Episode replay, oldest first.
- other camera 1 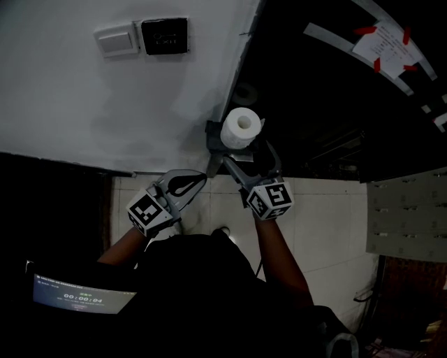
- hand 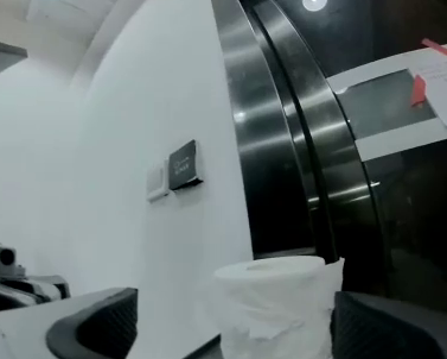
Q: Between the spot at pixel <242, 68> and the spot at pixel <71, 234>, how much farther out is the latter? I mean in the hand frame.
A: 59.9 cm
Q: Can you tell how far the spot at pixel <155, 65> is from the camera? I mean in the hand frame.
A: 66.1 cm
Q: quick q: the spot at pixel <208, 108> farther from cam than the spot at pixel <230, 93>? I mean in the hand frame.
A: yep
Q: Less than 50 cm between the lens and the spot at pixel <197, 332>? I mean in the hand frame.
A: yep
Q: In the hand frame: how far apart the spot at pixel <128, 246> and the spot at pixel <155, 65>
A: 68.1 cm
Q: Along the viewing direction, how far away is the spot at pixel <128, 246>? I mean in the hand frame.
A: 45.4 cm
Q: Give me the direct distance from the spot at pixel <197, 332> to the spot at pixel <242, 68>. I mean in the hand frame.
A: 48.0 cm
